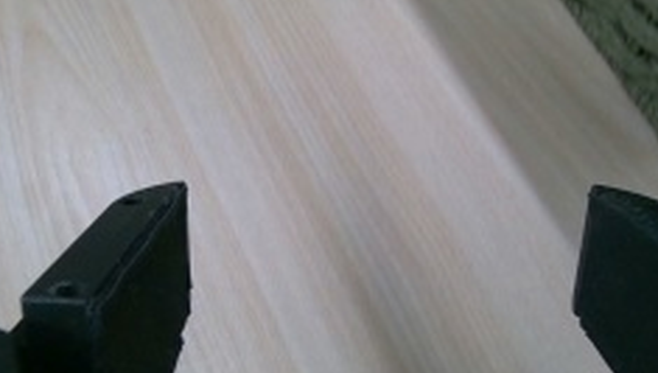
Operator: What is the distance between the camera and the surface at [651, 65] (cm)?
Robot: 17.0 centimeters
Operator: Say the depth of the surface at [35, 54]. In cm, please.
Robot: 22.0 centimeters
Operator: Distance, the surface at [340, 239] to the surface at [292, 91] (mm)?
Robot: 53 millimeters
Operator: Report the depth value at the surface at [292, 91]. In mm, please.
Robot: 202 millimeters
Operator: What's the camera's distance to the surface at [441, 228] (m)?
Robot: 0.183 meters
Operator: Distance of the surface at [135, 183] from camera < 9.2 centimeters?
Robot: No
